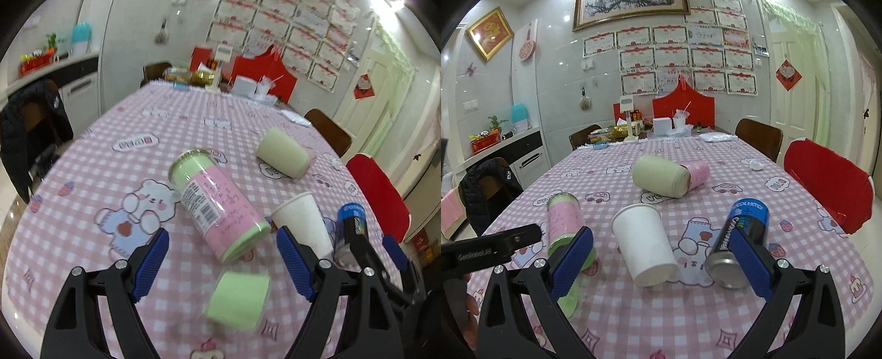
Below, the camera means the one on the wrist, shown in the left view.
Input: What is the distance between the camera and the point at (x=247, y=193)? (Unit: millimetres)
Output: 286 mm
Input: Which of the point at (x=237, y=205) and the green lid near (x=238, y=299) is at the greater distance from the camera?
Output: The point at (x=237, y=205)
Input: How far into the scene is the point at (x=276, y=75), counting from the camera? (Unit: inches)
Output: 34.3 in
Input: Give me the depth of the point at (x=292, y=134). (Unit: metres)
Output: 0.571 m
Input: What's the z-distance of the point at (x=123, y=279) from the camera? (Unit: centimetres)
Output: 6.3 cm
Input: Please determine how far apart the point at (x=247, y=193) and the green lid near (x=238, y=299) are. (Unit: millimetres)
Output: 192 mm
